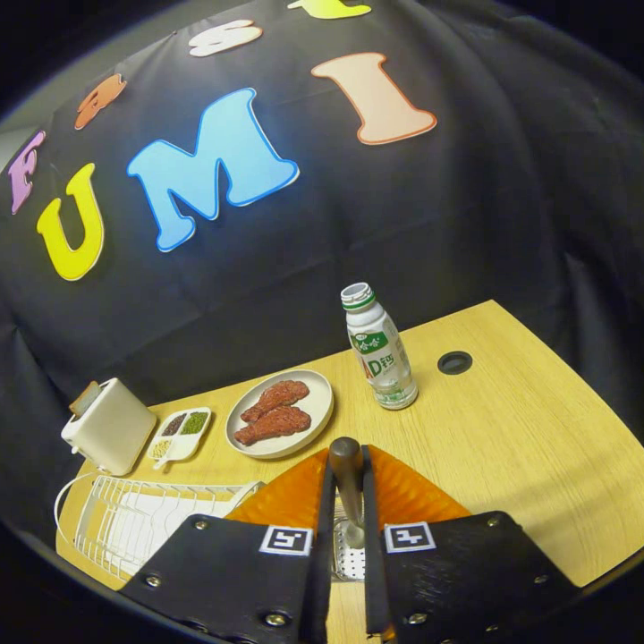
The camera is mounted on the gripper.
> From the middle of the image, which direction, left or right, should a sideways sweep go so that it reaches the border having never met the white toaster seen at (108, 432)?
right
> If a flashlight at the white toaster seen at (108, 432) were aimed straight at the bottle seen at (374, 338), which way across the photo would its beam point, left or right?
right
